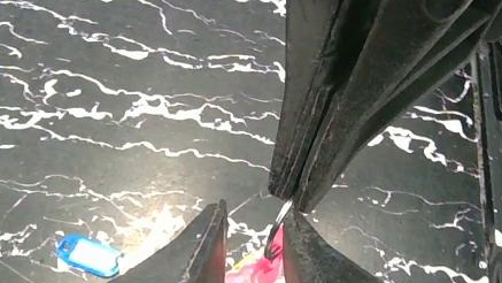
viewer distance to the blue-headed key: 32.9 cm
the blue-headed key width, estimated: 2.4 cm
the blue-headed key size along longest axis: 5.1 cm
